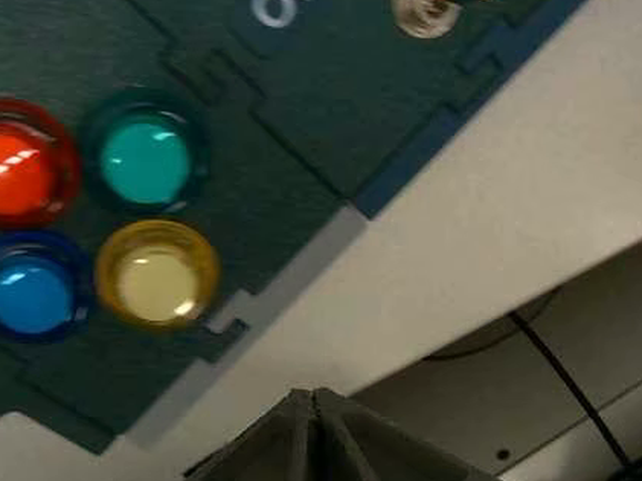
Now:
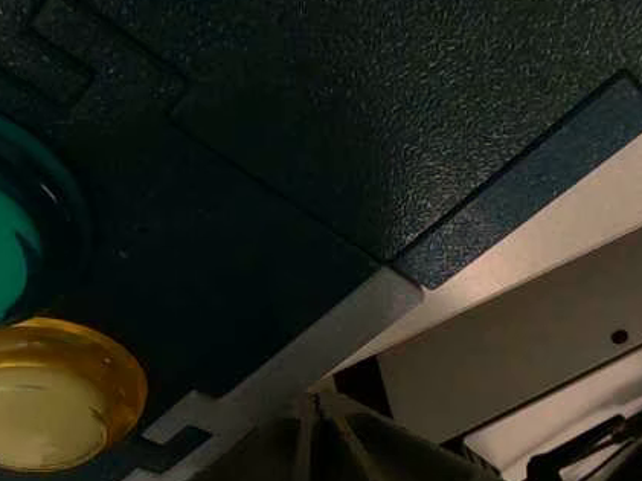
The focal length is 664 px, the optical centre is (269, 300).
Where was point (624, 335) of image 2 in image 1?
[506, 453]
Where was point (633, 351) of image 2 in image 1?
[515, 465]
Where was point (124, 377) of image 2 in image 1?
[208, 267]
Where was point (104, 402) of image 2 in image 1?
[195, 282]
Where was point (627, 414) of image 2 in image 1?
out of view
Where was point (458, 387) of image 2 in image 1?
out of view
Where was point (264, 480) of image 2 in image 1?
on the gripper
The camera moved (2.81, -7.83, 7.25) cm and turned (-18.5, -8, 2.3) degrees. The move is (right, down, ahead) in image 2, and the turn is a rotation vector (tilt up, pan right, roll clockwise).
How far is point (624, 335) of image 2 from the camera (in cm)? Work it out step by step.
Match in image 1: (506, 453)
Lens distortion: small
Corrected for the turn = (506, 453) rotated by (18.5, 8, -2.3) degrees = (613, 226)
Disparity in y = 226 − 335 = -109 px
Pixels from centre = 226 − 300 = -74 px
Depth = (focal length × move down − pixels from centre × move ahead) / disparity = (664 × (-7.83) − (-74) × 7.25) / (-109) = (-5199.12 − (-536.5)) / (-109) = -4662.62 / (-109) = 42.8 cm
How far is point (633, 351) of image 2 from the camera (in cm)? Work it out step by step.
Match in image 1: (515, 465)
Lens distortion: small
Corrected for the turn = (515, 465) rotated by (18.5, 8, -2.3) degrees = (622, 238)
Disparity in y = 238 − 351 = -113 px
Pixels from centre = 238 − 300 = -62 px
Depth = (focal length × move down − pixels from centre × move ahead) / disparity = (664 × (-7.83) − (-62) × 7.25) / (-113) = (-5199.12 − (-449.5)) / (-113) = -4749.62 / (-113) = 42.0 cm
